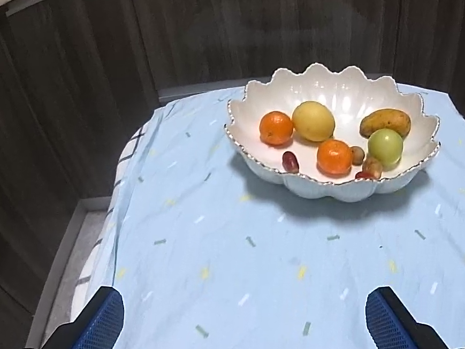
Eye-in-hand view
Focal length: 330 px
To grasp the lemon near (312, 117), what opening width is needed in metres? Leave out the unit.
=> 0.061
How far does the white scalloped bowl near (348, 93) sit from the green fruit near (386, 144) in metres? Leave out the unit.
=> 0.150
